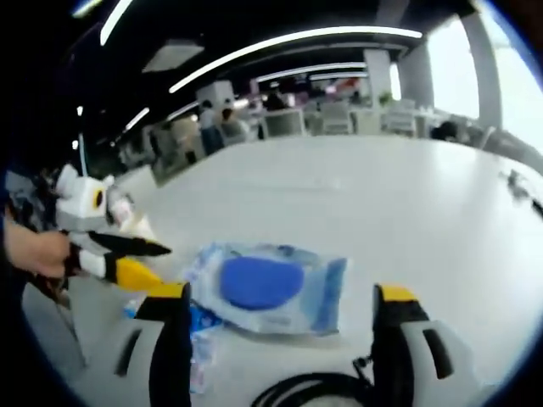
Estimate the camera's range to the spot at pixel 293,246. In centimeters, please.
Approximately 26.1 cm.
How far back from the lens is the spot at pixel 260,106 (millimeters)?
Approximately 3059 mm.
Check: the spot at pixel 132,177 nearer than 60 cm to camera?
No.
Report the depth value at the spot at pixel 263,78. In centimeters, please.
Approximately 438.8 cm.
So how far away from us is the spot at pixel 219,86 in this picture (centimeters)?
Approximately 422.6 cm.
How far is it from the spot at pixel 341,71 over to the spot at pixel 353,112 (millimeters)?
Approximately 3065 mm.
